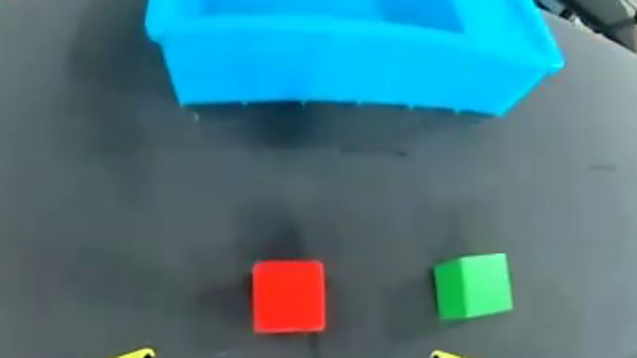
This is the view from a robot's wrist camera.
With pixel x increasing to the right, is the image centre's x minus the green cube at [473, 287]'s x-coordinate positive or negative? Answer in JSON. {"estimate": "negative"}
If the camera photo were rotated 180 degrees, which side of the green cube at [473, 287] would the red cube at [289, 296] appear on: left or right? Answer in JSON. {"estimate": "right"}
